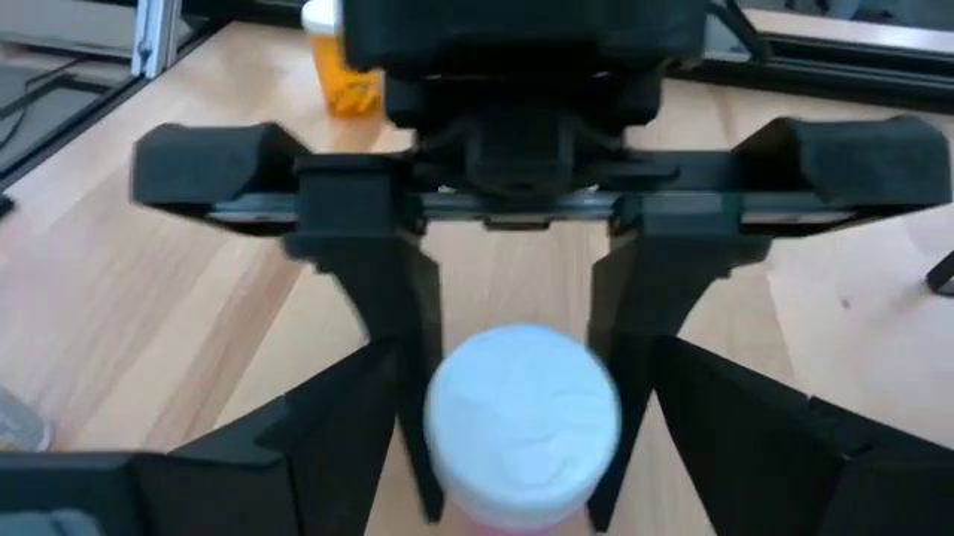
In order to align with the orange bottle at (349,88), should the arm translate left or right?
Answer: left
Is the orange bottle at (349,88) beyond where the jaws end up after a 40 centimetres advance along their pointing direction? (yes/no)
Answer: no
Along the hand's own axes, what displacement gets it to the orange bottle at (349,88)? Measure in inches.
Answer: 3.8 inches to the left; 2.2 inches up; 9.6 inches forward
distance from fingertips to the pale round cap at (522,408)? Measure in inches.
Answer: about 0.6 inches
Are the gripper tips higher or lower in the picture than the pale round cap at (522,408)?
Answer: higher
